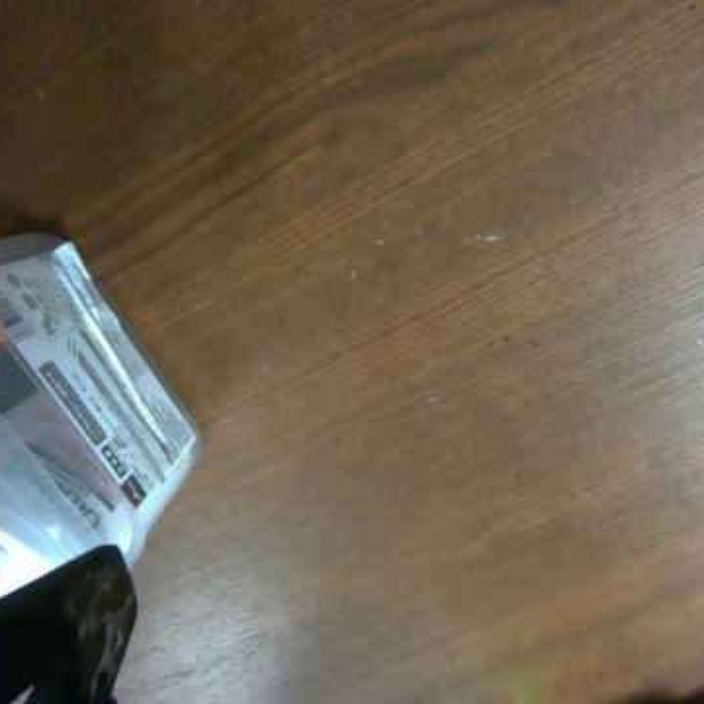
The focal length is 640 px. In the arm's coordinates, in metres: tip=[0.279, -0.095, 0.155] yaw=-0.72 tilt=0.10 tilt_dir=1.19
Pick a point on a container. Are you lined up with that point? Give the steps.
Container: pixel (51, 480)
Spot straight below the gripper: (456, 300)
Gap right in the picture ≈ -0.115 m
Gap up in the picture ≈ -0.032 m
Picture right, in the arm's axes = (cos(yaw), sin(yaw)) = (cos(-0.72), sin(-0.72)) = (0.752, -0.659)
Picture up, in the arm's axes = (-sin(yaw), cos(yaw)) = (0.659, 0.752)
Move = gap right × picture right + gap up × picture up = -0.115 × (0.752, -0.659) + (-0.032) × (0.659, 0.752) = (-0.108, 0.052) m
Target = tip + move = (0.279, -0.095) + (-0.108, 0.052) = (0.171, -0.043) m
Distance to move = √((-0.108)² + 0.052²) = 0.120 m
Lined up (within 0.02 m)? 0.120 ≥ 0.02, so no
